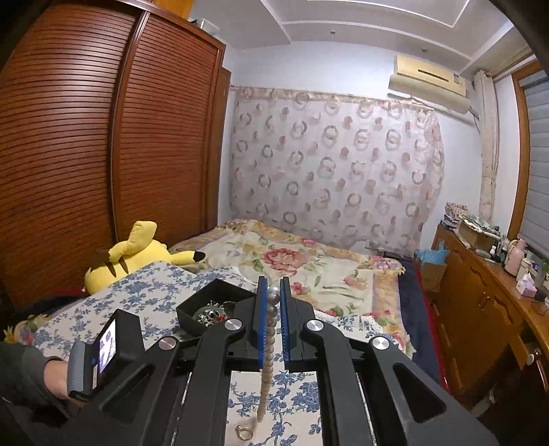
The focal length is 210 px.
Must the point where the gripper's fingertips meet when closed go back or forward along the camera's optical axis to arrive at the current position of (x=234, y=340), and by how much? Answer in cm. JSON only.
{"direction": "back", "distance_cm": 5.7}

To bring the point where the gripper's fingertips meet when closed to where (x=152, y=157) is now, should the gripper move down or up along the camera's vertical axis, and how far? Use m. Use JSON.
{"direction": "up", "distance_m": 0.427}

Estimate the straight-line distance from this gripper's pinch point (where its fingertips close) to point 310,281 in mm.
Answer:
980

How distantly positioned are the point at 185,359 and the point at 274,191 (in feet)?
7.379

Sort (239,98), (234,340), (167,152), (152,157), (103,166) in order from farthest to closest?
(239,98) → (167,152) → (152,157) → (103,166) → (234,340)

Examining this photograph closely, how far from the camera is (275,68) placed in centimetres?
184.6

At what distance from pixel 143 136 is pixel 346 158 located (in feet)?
5.723

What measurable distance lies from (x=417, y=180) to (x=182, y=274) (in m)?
2.072

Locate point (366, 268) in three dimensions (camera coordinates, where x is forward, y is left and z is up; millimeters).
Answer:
(1230, -589, -233)

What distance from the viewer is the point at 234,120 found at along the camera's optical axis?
2.175 metres

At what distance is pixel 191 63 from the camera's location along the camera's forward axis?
35.79 inches

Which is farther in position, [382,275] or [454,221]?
[454,221]

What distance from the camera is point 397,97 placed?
1.506 metres

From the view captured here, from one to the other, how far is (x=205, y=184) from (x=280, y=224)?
1.102 m

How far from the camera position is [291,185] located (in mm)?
2173

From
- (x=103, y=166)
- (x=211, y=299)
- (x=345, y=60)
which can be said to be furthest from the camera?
(x=345, y=60)

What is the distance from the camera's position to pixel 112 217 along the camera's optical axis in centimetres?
81.2

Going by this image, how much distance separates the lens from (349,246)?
2136 mm

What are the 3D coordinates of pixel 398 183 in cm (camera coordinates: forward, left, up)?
(175.2, -121.4, 47.0)

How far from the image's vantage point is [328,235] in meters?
2.185

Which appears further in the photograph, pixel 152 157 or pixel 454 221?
pixel 454 221

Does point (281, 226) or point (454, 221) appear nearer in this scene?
point (454, 221)

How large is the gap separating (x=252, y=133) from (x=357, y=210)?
139.1 cm

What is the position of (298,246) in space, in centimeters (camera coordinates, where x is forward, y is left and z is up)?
(145.1, -17.4, -10.3)

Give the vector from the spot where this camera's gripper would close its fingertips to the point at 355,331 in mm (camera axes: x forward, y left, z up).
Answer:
(259, -172, -175)

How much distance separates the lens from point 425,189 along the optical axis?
1638mm

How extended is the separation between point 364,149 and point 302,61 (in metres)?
1.201
